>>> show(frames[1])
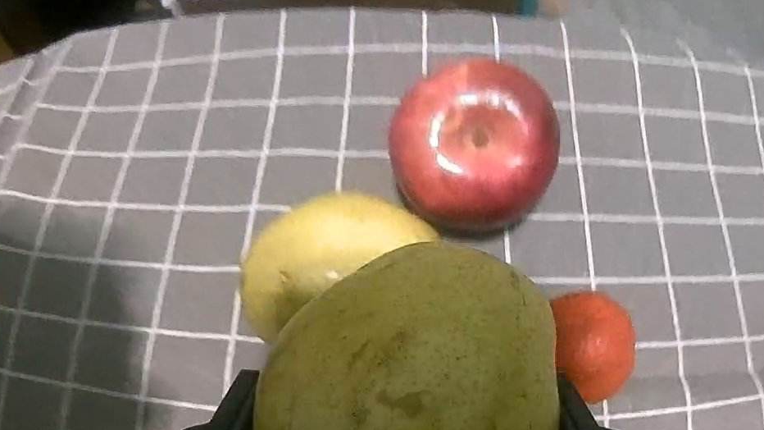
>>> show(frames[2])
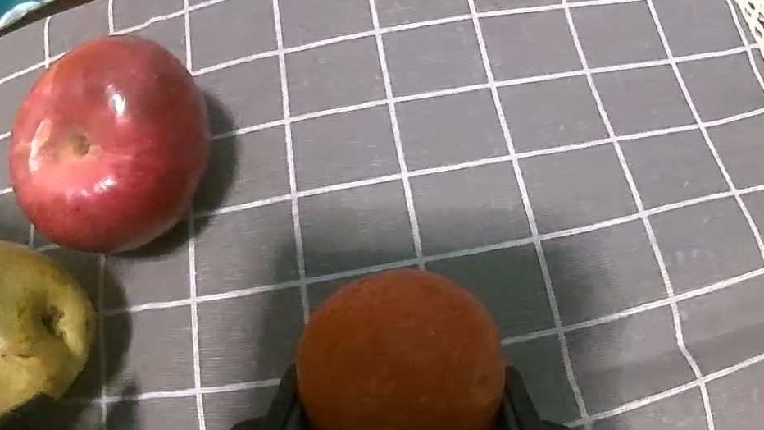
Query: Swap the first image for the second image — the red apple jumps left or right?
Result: Left.
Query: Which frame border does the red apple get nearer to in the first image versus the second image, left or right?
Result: Right.
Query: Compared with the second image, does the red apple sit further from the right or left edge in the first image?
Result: Left.
